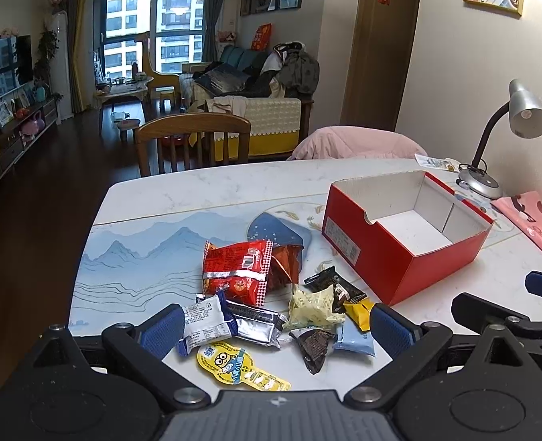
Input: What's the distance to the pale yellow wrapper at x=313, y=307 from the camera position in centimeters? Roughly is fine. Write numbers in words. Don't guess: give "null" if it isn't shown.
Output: Thirty-seven centimetres
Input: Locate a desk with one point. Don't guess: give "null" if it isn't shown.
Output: x=153, y=196
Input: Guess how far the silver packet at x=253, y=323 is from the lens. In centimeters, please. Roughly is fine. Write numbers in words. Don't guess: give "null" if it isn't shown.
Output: Thirty-seven centimetres
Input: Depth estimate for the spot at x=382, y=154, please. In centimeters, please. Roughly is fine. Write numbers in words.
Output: One hundred three centimetres
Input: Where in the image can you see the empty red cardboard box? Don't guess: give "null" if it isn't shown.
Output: x=406, y=232
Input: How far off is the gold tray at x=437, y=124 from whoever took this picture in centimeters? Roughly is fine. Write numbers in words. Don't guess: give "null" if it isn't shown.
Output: null
